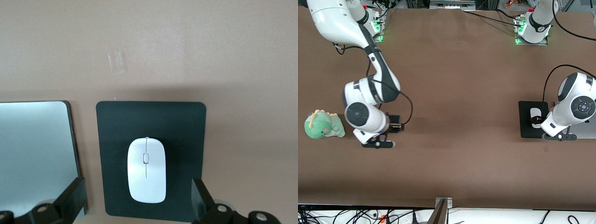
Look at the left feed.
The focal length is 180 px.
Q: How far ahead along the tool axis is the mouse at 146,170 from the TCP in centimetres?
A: 10.0
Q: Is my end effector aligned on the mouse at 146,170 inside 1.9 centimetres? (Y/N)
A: N
